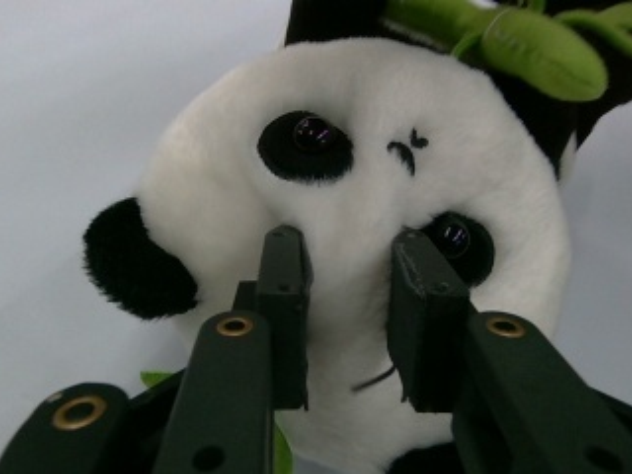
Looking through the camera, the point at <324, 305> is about 10.0 centimeters away.
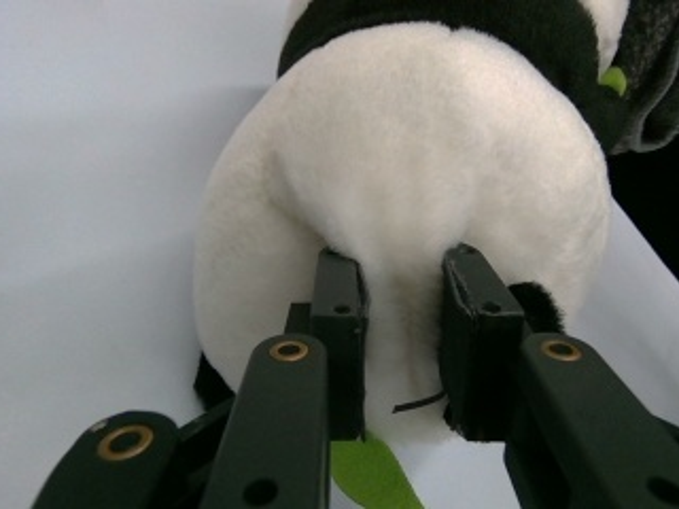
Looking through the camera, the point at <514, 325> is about 7.4 centimeters away.
